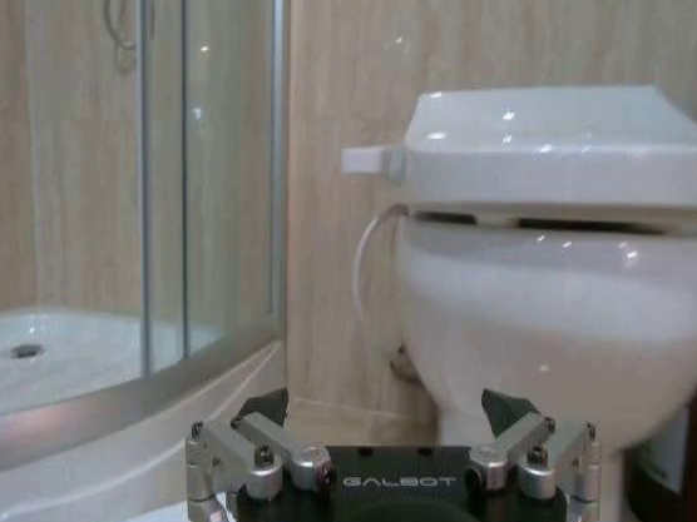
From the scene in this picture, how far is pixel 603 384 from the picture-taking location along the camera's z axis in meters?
0.319

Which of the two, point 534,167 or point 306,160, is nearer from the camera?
point 534,167

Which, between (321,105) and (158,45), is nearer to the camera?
(158,45)

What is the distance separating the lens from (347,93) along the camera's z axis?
1.030 meters

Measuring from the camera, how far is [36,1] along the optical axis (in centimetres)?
123.9

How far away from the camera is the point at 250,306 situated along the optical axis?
1.008 meters

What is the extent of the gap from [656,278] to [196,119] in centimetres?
74.4

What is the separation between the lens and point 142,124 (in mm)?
701

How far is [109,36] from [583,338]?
52.43 inches

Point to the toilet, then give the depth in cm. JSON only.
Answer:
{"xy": [562, 272], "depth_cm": 30.8}

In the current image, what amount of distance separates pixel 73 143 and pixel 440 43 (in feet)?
3.500

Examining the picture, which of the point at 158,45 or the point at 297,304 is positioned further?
the point at 297,304

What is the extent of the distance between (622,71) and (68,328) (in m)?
1.560

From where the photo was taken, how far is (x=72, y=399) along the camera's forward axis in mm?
618

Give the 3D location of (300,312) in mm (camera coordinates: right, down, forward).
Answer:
(-127, 100, 1075)

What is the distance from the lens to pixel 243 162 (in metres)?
1.006

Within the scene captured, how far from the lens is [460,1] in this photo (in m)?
0.963

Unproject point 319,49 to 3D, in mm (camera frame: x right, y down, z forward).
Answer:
(-75, -407, 1048)
